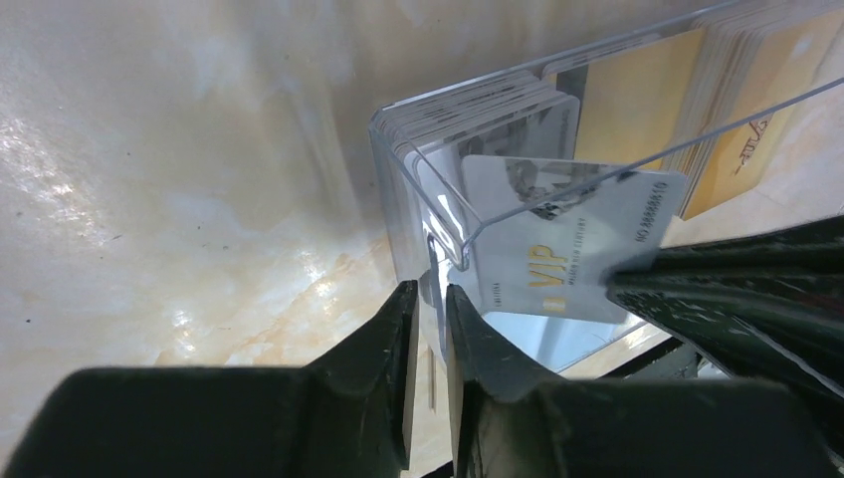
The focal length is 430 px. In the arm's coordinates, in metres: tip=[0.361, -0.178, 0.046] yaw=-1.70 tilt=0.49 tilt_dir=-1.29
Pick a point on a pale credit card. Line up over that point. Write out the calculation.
Pale credit card: at (549, 254)
Going straight down, the gripper lands at: (404, 258)
Error right in the picture ≈ 0.035 m
Error up in the picture ≈ 0.020 m
Picture right, in the arm's axes = (cos(yaw), sin(yaw)) = (cos(-1.70), sin(-1.70)) = (-0.129, -0.992)
Picture up, in the arm's axes = (-sin(yaw), cos(yaw)) = (0.992, -0.129)
Move = error right * picture right + error up * picture up = 0.035 * (-0.129, -0.992) + 0.020 * (0.992, -0.129) = (0.015, -0.037) m
Target = tip + move = (0.361, -0.178) + (0.015, -0.037) = (0.376, -0.215) m
Distance to move = sqrt(0.015^2 + (-0.037)^2) = 0.040 m
Lined up before the move (within 0.02 m)? 0.040 >= 0.02, so no
